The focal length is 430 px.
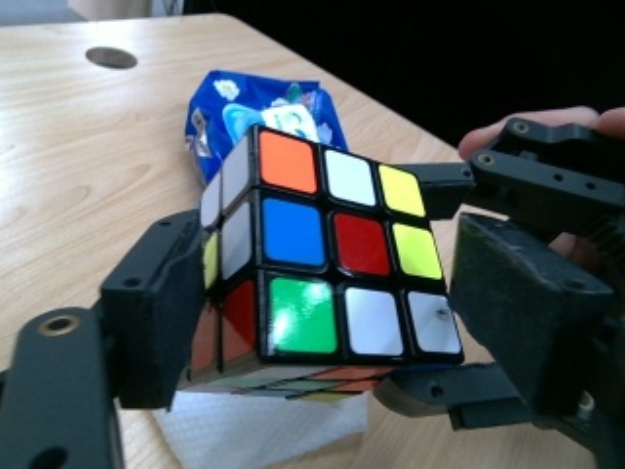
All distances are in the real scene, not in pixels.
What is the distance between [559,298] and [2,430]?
0.252ft

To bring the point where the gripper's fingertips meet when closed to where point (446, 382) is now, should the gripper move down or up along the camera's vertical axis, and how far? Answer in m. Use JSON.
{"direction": "down", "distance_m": 0.034}

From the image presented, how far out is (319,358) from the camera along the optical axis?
94 millimetres

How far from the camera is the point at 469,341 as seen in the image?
0.955 feet

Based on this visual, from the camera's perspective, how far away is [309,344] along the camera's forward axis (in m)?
0.09

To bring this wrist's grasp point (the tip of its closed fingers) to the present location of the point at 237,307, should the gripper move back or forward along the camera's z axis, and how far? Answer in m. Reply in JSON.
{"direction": "back", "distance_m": 0.021}

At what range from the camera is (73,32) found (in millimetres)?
431

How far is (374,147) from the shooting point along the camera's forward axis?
1.477ft

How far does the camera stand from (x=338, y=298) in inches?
4.08

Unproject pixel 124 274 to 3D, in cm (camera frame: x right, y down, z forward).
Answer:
(-3.2, 0.7, 6.9)

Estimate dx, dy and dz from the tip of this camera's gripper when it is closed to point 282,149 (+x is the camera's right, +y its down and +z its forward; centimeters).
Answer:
(-1.2, -2.6, 0.8)

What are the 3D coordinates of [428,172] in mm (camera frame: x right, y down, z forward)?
(38, -20, 142)

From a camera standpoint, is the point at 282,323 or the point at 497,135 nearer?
the point at 282,323

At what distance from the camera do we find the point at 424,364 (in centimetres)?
10.4

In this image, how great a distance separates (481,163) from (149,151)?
0.26m

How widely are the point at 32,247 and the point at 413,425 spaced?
233 millimetres

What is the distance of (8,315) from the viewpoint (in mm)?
199

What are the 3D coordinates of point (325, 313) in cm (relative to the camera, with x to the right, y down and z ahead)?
(0.3, 1.9, 10.0)

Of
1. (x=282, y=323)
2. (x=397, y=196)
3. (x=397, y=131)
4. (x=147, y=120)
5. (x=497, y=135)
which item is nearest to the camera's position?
(x=282, y=323)

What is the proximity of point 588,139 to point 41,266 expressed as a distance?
0.849 ft

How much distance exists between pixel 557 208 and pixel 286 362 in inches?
4.25

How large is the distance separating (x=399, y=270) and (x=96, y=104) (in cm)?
33.5

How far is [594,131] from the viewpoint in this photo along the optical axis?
0.15m

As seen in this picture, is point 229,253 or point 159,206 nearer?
point 229,253

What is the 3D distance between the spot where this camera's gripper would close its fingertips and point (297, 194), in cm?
1.5

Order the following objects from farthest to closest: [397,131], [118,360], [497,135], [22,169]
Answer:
1. [397,131]
2. [22,169]
3. [497,135]
4. [118,360]

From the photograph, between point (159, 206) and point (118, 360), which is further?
point (159, 206)
